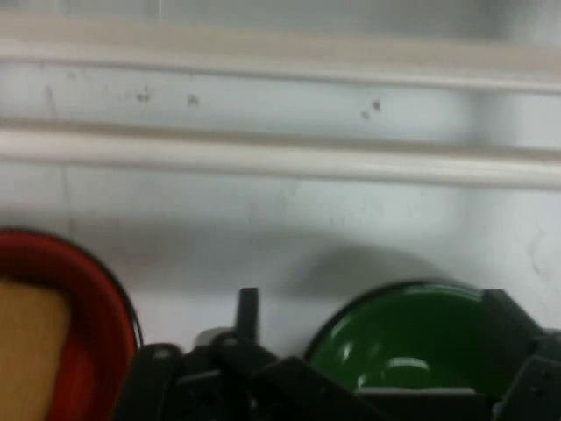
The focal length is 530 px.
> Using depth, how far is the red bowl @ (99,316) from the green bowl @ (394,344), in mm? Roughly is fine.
~191 millimeters
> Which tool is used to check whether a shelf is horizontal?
A spirit level
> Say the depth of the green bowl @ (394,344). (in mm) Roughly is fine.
~353 millimeters
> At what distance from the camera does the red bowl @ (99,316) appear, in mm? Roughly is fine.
~335 millimeters
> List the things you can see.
Red bowl, tan block-like item, green bowl, two pale bars, white surface, black gripper
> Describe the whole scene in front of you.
I'm looking at a marked white surface with two pale bars running across it. A red bowl with a tan, block-like item inside is at the left, and a shiny green bowl is at the lower right. My dark gripper fingers reach in from the bottom, partly covering the green bowl.
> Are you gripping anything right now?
Nothing clearly; the fingers look open
